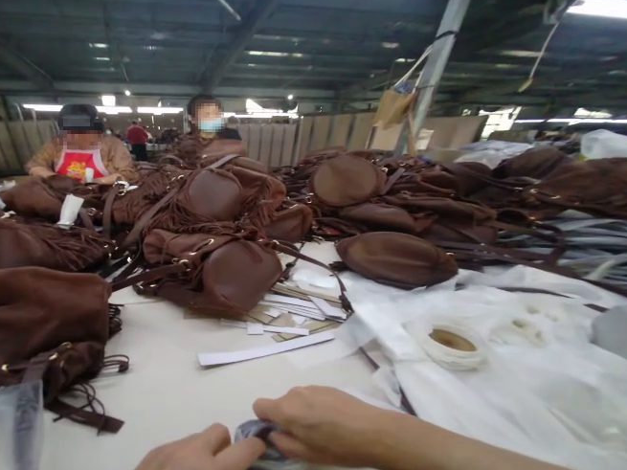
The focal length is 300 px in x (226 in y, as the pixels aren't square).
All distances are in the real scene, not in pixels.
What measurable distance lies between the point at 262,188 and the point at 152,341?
50.5 cm

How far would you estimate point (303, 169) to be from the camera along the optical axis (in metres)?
1.495

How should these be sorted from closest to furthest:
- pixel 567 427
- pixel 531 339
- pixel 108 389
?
pixel 108 389 → pixel 567 427 → pixel 531 339

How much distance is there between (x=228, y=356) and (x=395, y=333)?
0.803 ft

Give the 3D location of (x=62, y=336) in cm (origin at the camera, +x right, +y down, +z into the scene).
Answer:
(-31.1, 17.4, 30.0)

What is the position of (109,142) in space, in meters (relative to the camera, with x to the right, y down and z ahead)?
(-1.093, -0.689, 1.433)

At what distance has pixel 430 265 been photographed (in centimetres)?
70.1

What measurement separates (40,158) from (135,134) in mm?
6549

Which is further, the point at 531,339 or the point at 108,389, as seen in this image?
the point at 531,339

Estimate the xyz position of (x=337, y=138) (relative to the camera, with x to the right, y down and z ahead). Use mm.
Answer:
(185, -1224, 3196)

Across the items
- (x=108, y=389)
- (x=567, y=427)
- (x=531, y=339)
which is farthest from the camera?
(x=531, y=339)

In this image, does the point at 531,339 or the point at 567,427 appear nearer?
the point at 567,427

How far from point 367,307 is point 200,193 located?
395mm

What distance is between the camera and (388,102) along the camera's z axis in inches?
60.69

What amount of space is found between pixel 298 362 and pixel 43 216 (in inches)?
27.74

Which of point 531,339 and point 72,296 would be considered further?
point 531,339

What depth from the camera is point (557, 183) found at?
1030mm

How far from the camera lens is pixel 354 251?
2.214 ft

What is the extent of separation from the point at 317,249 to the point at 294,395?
0.594 m

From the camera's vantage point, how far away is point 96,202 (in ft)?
2.162

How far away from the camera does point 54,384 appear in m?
0.249

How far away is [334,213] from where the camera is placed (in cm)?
98.7

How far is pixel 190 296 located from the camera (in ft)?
1.492
